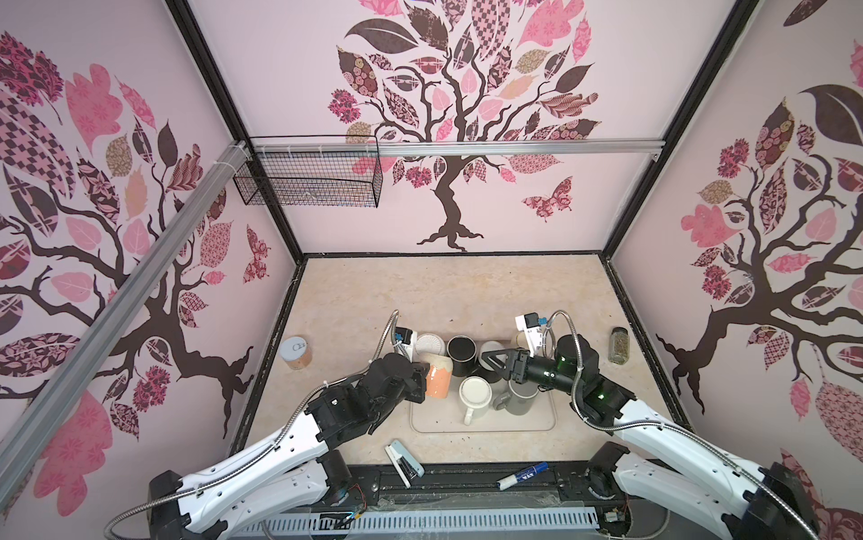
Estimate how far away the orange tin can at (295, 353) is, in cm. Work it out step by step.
Physical span ≈ 10.0 cm
Edge pixels: (295, 335), (295, 371)
Apparent span = 371 - 335 = 36 px
Focal length ≈ 330 px
Distance = focal length · physical span / apparent span = 330 · 10.0 / 36 = 91.7 cm
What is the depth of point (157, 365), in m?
0.651
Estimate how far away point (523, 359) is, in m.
0.650
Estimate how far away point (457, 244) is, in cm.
125.4
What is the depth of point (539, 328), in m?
0.692
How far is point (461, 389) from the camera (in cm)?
82.2
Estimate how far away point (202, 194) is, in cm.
73.6
